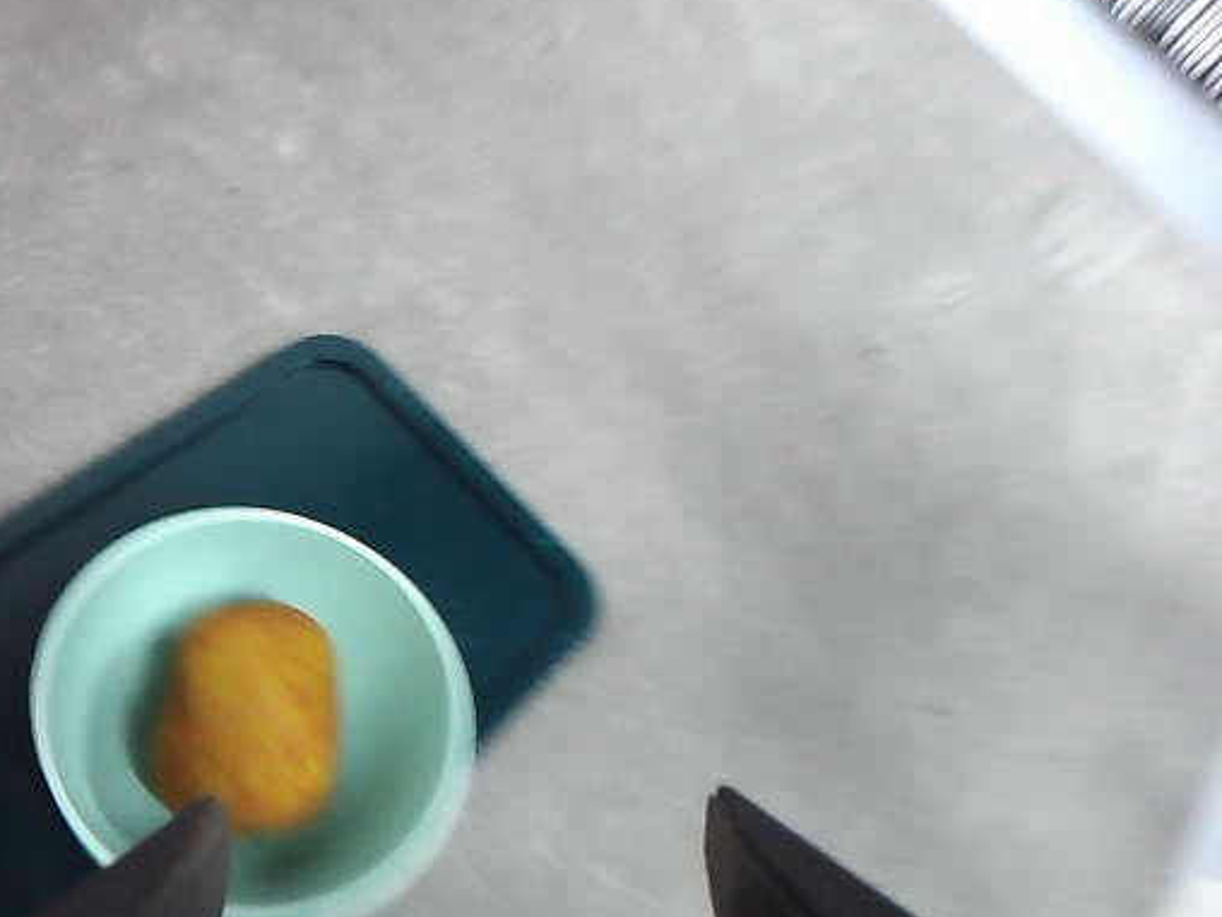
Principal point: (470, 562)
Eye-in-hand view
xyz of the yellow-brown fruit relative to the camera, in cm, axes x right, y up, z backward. (-6.5, -4.4, -32.0)
